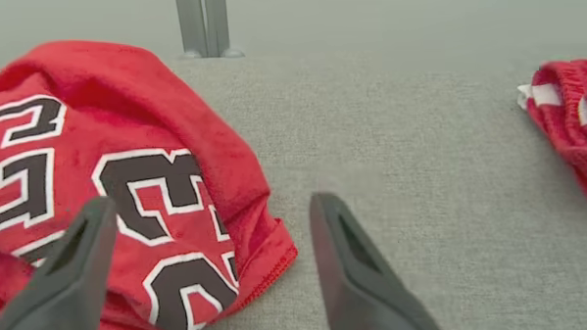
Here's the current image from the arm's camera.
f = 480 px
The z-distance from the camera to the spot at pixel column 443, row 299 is 24.3 centimetres.
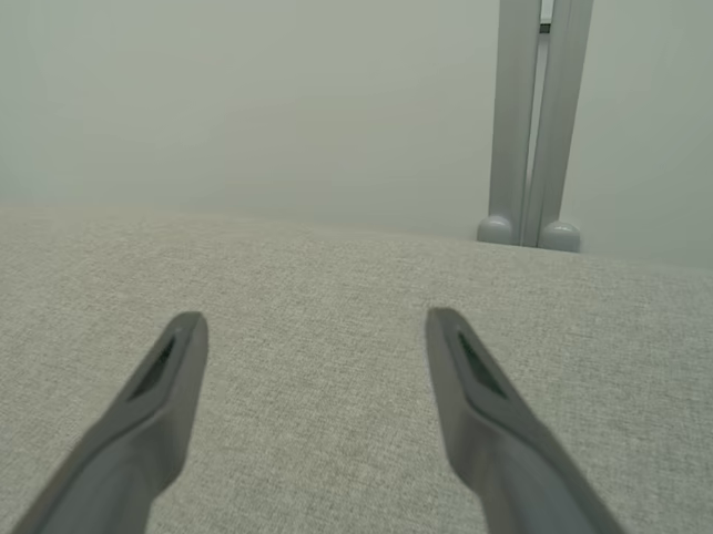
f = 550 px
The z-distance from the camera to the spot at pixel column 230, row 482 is 19.6 centimetres.
